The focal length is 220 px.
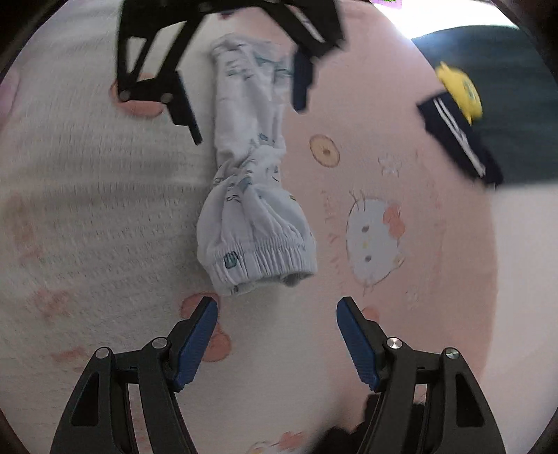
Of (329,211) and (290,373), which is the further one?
(329,211)

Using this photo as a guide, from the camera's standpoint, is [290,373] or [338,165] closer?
[290,373]

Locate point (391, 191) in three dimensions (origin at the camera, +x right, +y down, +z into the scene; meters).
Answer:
(0.232, -0.097, 0.392)

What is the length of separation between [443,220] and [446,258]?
95 mm

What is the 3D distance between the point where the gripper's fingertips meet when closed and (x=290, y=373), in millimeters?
133

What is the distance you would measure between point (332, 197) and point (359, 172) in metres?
0.099

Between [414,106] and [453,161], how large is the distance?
6.25 inches

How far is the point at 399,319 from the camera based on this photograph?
42.7 cm

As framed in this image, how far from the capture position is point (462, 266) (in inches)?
15.42

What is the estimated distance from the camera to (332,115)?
36.8 centimetres

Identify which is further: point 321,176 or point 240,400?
point 321,176

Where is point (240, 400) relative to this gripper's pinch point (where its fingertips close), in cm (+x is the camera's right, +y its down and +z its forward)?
(-3.7, 11.6, 2.9)

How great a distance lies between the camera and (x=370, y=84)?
0.379 metres

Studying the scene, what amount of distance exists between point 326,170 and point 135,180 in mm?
281

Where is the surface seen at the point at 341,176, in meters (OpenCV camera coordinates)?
(0.111, -0.108, 0.355)

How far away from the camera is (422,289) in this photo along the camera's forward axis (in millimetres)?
422

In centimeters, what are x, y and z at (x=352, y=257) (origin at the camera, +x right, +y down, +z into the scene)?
(12.7, 3.3, 35.7)

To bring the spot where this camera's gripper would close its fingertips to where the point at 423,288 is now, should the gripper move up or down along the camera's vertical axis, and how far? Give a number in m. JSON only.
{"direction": "down", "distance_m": 0.082}

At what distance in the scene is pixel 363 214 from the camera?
37.9 centimetres

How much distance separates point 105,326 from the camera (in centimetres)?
10.4

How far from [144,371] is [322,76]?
55.2 centimetres

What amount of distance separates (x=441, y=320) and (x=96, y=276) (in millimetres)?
661

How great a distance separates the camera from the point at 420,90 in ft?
1.153

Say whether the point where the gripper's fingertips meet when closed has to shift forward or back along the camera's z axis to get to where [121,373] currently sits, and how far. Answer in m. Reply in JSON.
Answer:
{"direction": "back", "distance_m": 0.075}

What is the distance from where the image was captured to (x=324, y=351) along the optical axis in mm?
244
